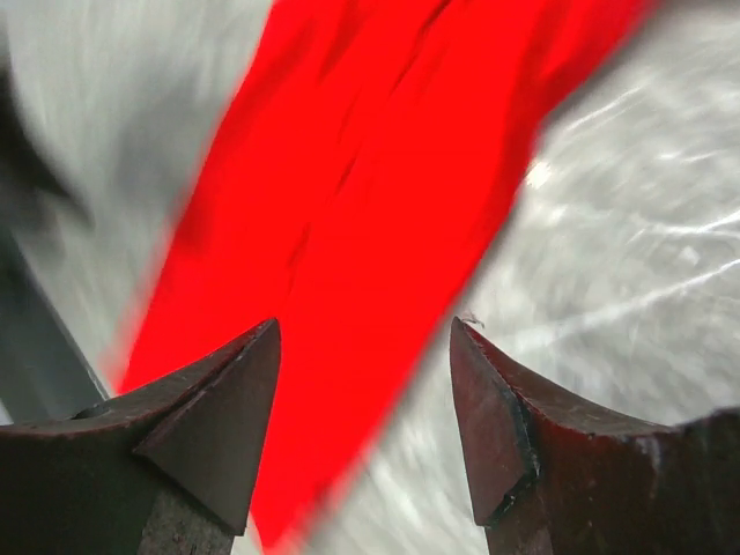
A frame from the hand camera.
Question: From where this photo was taken, how far away is the blurred red t-shirt seen at [382, 174]?
a: 12.0 cm
b: 8.0 cm
c: 18.1 cm
d: 27.2 cm
Answer: d

Question: Tell me the sideways offset of the blurred red t-shirt seen at [382, 174] relative to the end effector. Report lengths in centimetres.
Answer: Right: 0.6 cm

